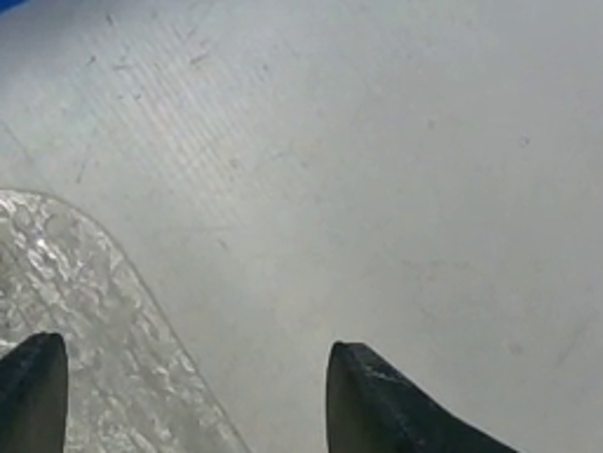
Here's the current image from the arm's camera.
### From where this photo was taken, how far away is pixel (69,426)?
It's about 14.3 inches away.

### How much distance separates the camera from pixel (500,303)?
Close to 15.4 inches.

### Depth of pixel (139,301) from the viewer?
14.5 inches.

### Compute the depth of pixel (191,325) in camera coordinates.
It's 14.6 inches away.

### What's the z-distance of pixel (299,3) from the camera?
About 14.7 inches.

### how far between pixel (69,426) and pixel (139,301)
My estimate is 2.3 inches.

### For this image, determine the depth of pixel (29,137).
Maybe 14.1 inches.

